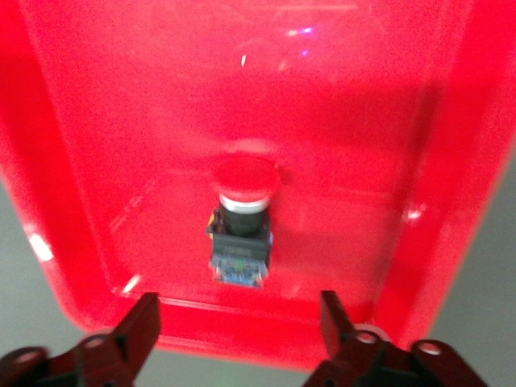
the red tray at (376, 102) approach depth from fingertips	0.2 inches
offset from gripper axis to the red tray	Right 2.8 inches, up 4.4 inches
